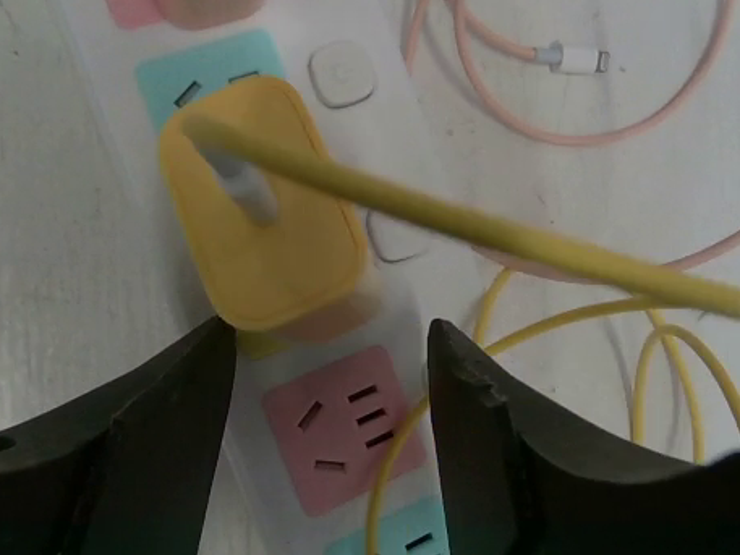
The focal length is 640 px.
- What distance is there between the surface at 697,314 and the surface at 49,193?
- Approx. 8.3in.
- Report the depth value at the surface at 282,228.
- Approx. 4.8in.
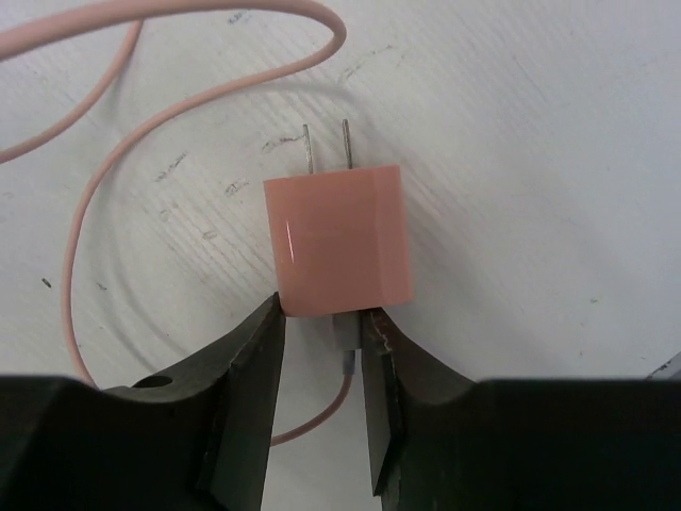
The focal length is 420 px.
- What distance is there between the surface at 403,159 and the surface at 125,376?
- Approx. 5.6in.
- Report the depth value at the surface at 125,376.
- Approx. 6.7in.
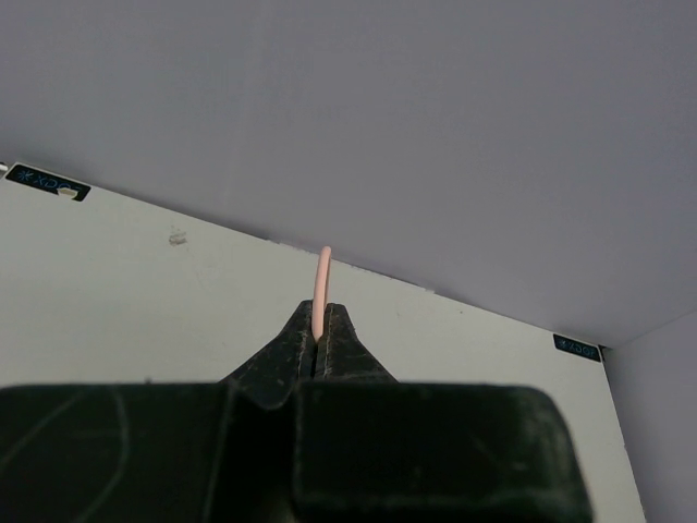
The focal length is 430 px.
- What distance is there between the surface at 394,57 and the surface at 108,155?
- Approx. 17.3in.
- Report the depth value at the surface at 433,315.
- Approx. 30.0in.
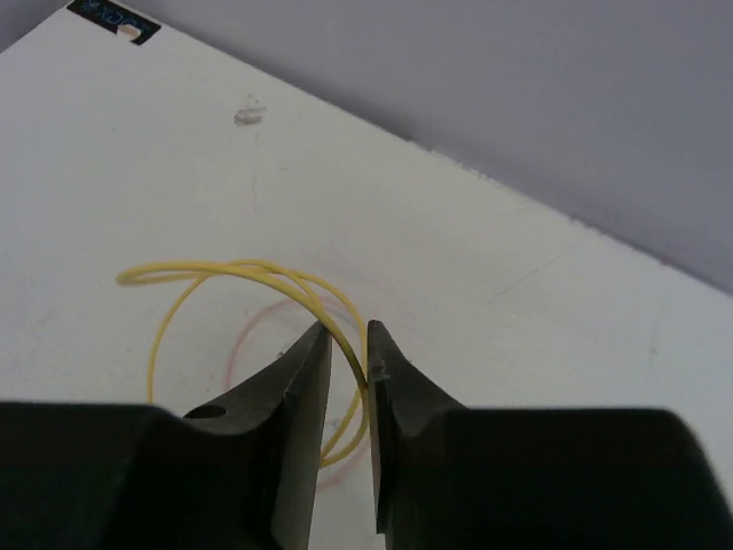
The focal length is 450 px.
- What distance is there between the surface at 491,425 and the surface at 667,157?
- Approx. 12.4in.
- Report the depth value at the surface at 426,39.
- Approx. 12.0in.
